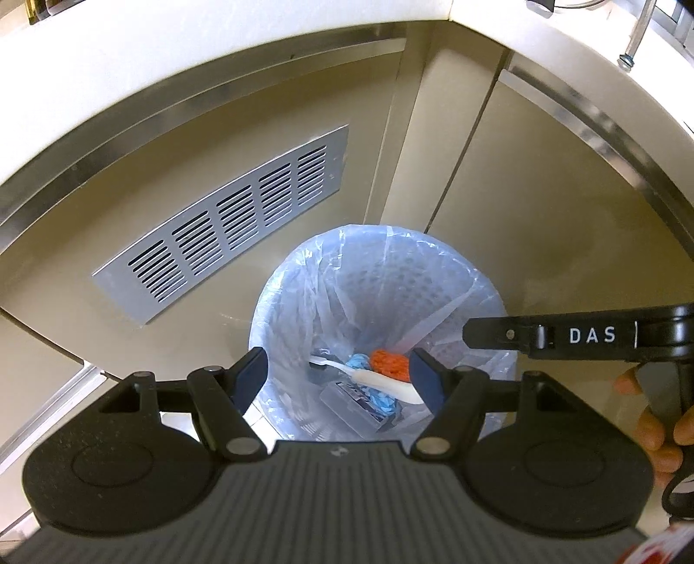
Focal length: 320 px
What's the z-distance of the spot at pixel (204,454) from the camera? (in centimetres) approx. 5.5 cm
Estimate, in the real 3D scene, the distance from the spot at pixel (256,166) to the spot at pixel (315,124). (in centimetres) approx. 5.6 cm
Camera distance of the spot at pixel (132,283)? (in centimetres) approx. 19.5 cm
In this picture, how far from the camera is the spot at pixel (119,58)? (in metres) approx. 0.080 m
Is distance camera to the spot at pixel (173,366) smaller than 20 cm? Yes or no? no
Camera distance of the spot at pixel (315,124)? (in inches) approx. 8.9 in
